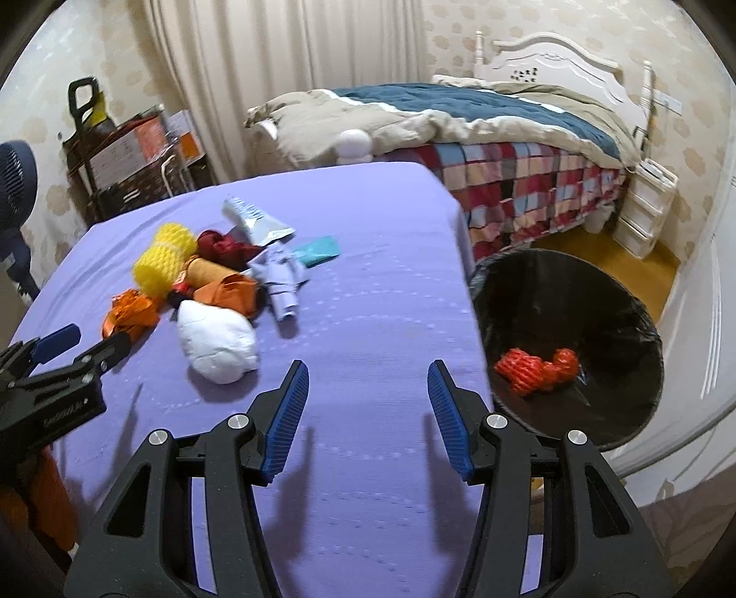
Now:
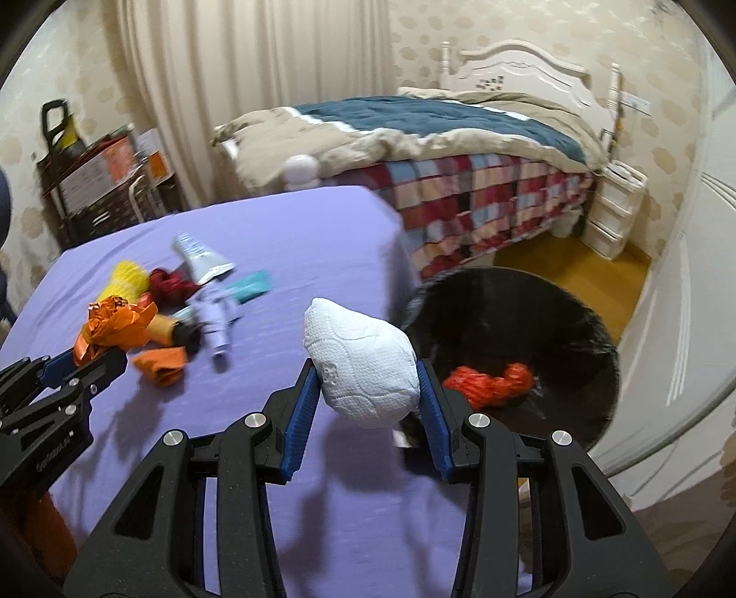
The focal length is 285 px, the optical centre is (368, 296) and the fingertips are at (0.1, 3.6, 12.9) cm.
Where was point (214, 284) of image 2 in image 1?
[277, 245]
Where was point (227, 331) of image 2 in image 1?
[295, 293]
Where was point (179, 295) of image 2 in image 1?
[235, 257]
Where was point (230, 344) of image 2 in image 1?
[299, 307]
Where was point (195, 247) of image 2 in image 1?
[250, 210]
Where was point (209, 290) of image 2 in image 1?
[273, 251]
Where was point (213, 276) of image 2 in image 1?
[273, 238]
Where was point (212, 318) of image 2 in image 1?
[279, 278]
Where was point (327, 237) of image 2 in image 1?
[393, 207]
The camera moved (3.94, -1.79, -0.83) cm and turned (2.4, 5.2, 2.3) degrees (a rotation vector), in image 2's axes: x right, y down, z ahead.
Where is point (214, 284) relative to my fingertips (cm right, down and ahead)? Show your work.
In image 1: (277, 245)
Lens distortion: too large to triangulate
Depth by eye ~ 21.3 cm
Right of the camera ~ -12.9 cm
Down from the camera ~ -1.1 cm
From the fingertips = (right, down, depth) - fingertips = (-12.9, -1.1, 21.3) - (0.1, 3.6, 12.9) = (-13.0, -4.7, 8.4) cm
Is that point where the fingertips would close? no
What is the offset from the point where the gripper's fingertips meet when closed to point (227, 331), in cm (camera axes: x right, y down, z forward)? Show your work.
In image 1: (295, 293)
Lens distortion: too large to triangulate
Depth by eye ~ 19.1 cm
Right of the camera ~ -10.5 cm
Down from the camera ~ 2.6 cm
From the fingertips = (right, down, depth) - fingertips = (-10.5, 2.6, 19.1) - (0.1, 3.6, 12.9) = (-10.6, -1.0, 6.2) cm
Is that point where the fingertips would close? no
